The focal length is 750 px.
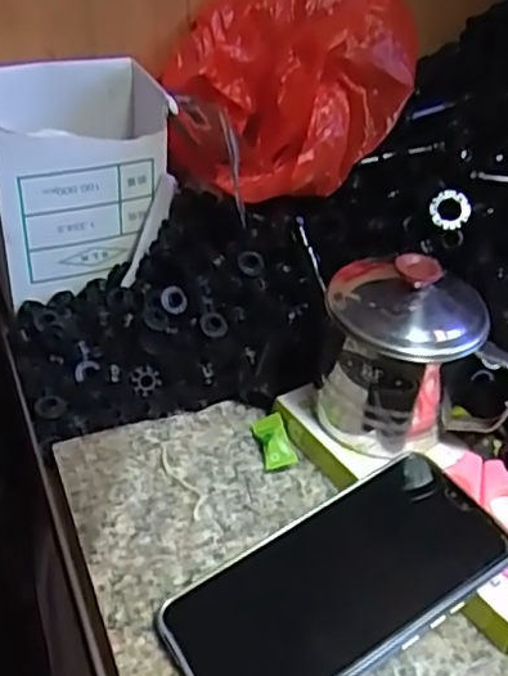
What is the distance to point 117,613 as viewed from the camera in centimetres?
34.2

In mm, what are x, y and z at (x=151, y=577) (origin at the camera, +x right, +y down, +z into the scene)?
(-50, 116, 360)

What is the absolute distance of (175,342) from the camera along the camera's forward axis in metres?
0.488

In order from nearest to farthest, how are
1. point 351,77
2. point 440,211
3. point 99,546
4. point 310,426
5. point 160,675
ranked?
point 160,675 < point 99,546 < point 310,426 < point 440,211 < point 351,77

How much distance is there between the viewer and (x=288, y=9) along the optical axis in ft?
1.822

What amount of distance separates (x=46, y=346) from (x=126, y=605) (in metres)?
0.195

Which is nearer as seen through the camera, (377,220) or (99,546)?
(99,546)

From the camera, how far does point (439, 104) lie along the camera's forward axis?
22.81 inches

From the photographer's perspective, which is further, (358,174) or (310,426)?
(358,174)

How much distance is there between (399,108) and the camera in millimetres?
528

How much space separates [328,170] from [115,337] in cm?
18.6

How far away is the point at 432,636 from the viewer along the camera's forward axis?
344 millimetres

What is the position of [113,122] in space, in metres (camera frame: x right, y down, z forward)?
(-0.106, -0.163, 0.562)

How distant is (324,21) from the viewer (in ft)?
1.753

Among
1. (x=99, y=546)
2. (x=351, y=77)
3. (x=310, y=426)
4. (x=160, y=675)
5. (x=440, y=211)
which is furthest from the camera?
(x=351, y=77)

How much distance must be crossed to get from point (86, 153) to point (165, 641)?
29.5cm

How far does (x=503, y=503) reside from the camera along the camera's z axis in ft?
1.262

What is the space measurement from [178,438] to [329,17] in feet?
1.060

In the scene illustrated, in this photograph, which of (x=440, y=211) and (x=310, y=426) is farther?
(x=440, y=211)

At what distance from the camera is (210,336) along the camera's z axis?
1.599ft

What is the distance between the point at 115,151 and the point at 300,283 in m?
0.149

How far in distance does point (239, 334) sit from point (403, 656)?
8.78 inches

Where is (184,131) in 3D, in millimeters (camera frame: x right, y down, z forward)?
(-52, -154, 555)
